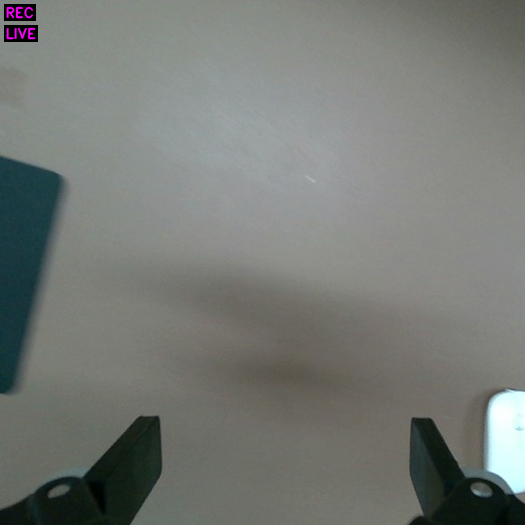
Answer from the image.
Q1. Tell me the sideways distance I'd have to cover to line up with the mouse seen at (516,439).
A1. 8.4 inches to the right

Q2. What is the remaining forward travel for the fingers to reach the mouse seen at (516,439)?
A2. approx. 9.7 inches

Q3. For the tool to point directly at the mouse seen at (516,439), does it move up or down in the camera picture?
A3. down

